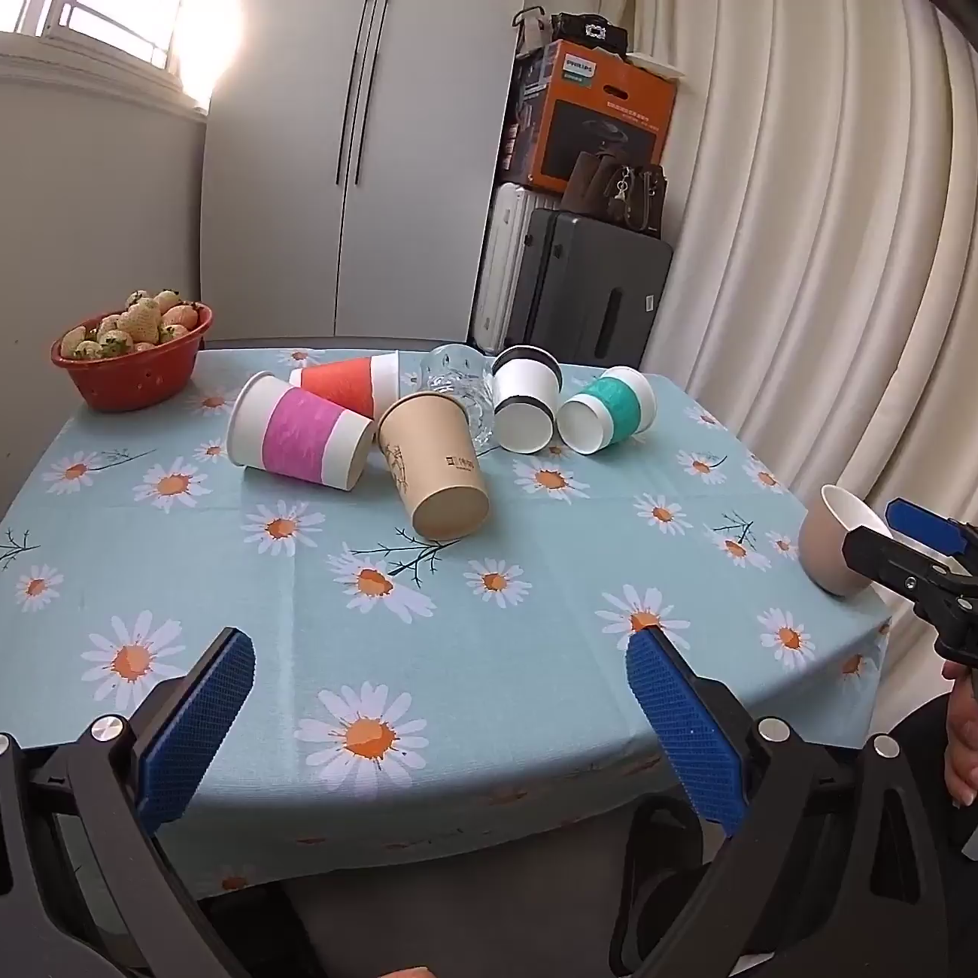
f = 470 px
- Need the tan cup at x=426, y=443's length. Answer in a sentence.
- I make the tan cup at x=426, y=443 about 106 millimeters.
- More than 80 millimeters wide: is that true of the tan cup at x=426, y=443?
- no
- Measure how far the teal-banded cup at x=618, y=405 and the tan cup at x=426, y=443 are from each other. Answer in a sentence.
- I'd say 215 millimeters.
